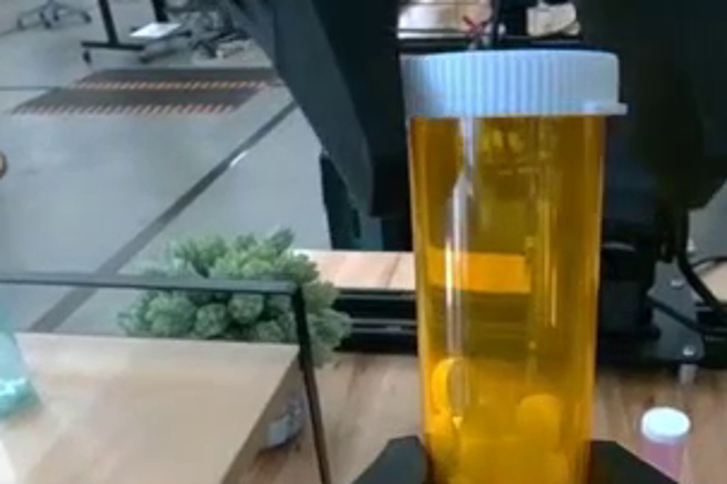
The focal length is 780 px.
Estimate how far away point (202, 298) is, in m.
0.477
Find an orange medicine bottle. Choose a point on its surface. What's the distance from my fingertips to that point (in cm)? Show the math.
Where the fingertips would meet: pixel (521, 480), depth ~ 11.0 cm
Orange medicine bottle: pixel (507, 339), depth ~ 9.1 cm
Forward = object depth - fingertip depth = 9.1 - 11.0 = -1.9 cm
Right of the fingertips ~ -0.3 cm
Down from the fingertips ~ -2.0 cm
Total distance = sqrt(forward**2 + right**2 + down**2) = sqrt((-1.9)**2 + (-0.3)**2 + (-2.0)**2) = 2.8 cm
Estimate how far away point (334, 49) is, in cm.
9.3
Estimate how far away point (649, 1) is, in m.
0.106
